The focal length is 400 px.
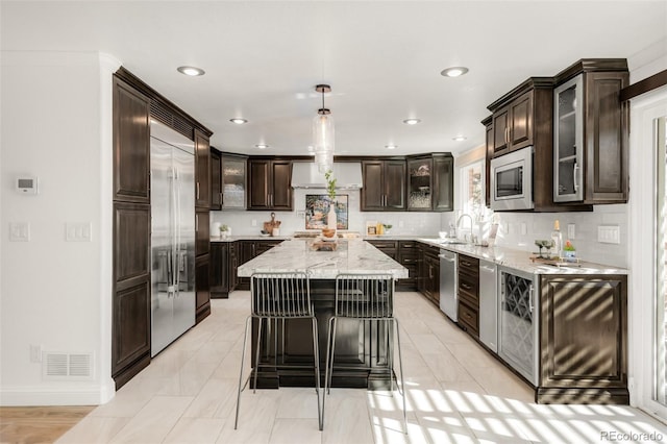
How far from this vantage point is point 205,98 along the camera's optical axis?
3.82 metres

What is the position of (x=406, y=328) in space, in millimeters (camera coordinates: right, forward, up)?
(860, 4723, -1250)

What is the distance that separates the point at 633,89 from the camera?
2.76m

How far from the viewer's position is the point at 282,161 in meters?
7.27

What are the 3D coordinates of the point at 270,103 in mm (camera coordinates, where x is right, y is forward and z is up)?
(-621, 3975, 1165)

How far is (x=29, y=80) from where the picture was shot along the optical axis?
9.30ft

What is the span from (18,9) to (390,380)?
3313mm

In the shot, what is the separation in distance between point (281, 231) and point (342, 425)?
536 cm

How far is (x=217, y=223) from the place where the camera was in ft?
23.5

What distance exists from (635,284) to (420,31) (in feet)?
7.34

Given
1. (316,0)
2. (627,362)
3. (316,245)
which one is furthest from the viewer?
(316,245)

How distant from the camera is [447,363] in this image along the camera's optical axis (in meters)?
3.62

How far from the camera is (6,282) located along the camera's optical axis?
2.84 meters

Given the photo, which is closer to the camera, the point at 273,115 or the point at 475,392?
the point at 475,392

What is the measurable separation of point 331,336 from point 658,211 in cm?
242

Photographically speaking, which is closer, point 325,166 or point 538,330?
point 538,330

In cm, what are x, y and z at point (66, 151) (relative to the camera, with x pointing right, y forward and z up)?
(-190, 286, 50)

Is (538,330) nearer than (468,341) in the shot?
Yes

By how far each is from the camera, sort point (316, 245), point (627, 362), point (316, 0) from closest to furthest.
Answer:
1. point (316, 0)
2. point (627, 362)
3. point (316, 245)

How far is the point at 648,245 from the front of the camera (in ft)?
9.00

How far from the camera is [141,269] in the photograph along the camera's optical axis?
341cm

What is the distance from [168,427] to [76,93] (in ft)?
7.72

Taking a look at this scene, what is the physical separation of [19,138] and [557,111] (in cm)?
405
